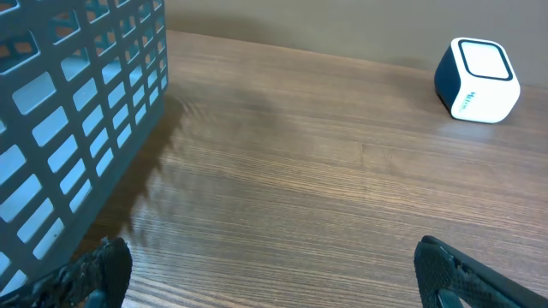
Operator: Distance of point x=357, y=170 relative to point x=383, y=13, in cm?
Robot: 34.9 centimetres or so.
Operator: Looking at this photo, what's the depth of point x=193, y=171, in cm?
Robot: Looks like 31.0 centimetres.
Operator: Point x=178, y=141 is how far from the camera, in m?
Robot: Looks like 0.343 metres.
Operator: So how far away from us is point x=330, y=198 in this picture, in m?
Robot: Depth: 0.301 metres.
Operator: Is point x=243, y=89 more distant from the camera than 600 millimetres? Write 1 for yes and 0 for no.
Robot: 0
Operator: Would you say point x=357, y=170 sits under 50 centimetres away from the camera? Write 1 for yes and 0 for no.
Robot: 1
